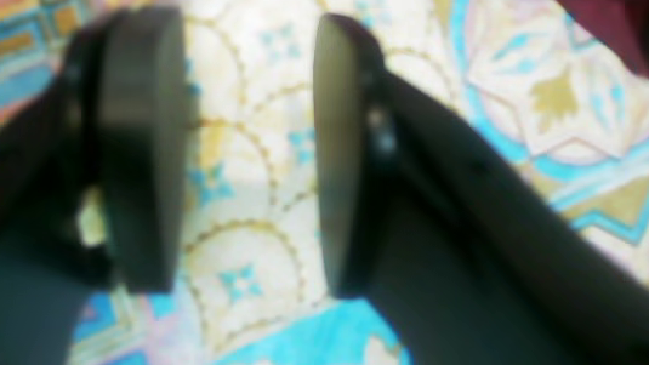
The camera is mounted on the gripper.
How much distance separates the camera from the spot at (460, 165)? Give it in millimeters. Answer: 84 millimeters
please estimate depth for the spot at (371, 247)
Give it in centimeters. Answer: 9.9 centimeters
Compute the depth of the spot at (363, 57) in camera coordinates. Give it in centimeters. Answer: 9.8 centimeters
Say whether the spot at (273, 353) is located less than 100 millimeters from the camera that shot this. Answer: no
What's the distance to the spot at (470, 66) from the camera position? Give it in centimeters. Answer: 19.6 centimeters
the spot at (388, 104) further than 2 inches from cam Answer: yes
